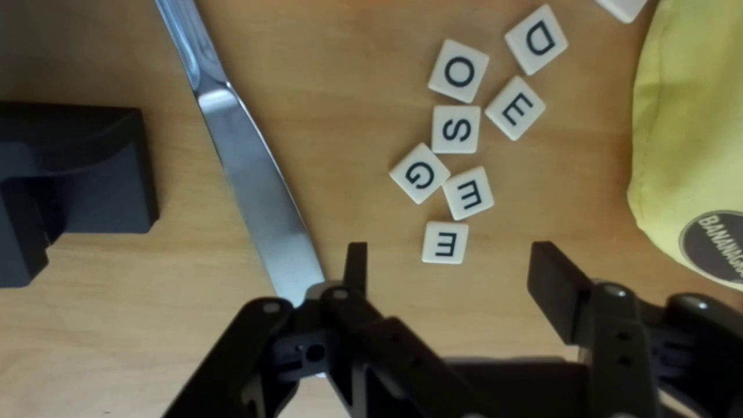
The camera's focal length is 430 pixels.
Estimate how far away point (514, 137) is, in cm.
17.2
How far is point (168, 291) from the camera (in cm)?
17.9
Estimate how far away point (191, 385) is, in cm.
8.7
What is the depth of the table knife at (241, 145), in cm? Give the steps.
Physical size ~ 1.8 cm
Endpoints: (218, 156), (262, 136)
Size in pixels = sqrt((262 - 218)**2 + (156 - 136)**2) = 48 px
Depth = focal length * physical size / size in pixels = 430 * 1.8 / 48 = 16.1 cm
